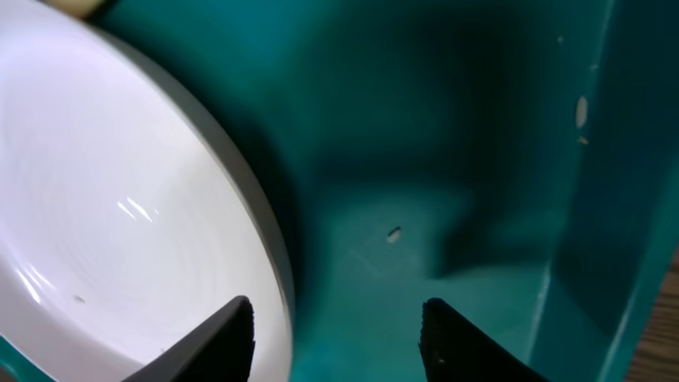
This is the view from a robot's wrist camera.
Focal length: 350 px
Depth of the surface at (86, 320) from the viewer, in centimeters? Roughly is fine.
Roughly 17 cm

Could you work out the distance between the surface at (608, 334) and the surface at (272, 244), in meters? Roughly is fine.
Roughly 0.09 m

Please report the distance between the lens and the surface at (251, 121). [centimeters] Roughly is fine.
Roughly 11 cm

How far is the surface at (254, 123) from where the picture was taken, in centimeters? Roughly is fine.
Roughly 11 cm

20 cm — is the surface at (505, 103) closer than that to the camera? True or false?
True

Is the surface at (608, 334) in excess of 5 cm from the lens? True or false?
True

